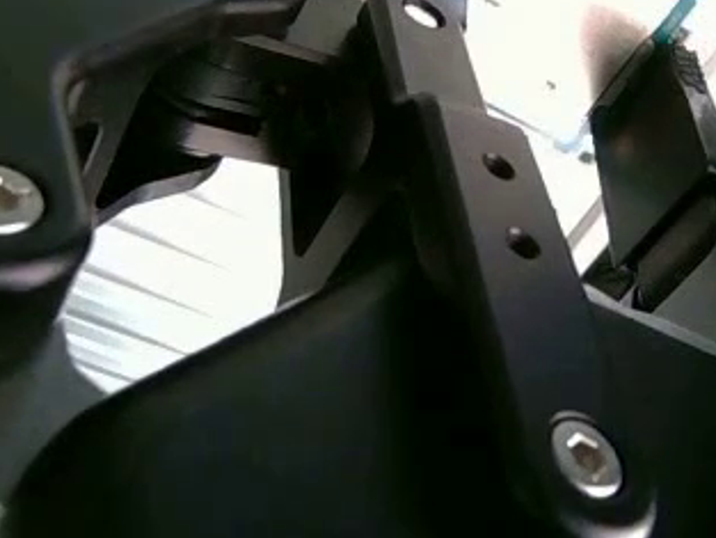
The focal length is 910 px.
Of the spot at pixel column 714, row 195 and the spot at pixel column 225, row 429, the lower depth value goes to the spot at pixel column 225, row 429.
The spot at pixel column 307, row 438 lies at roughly 2.7in from the camera.
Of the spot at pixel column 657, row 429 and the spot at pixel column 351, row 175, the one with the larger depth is the spot at pixel column 351, row 175.
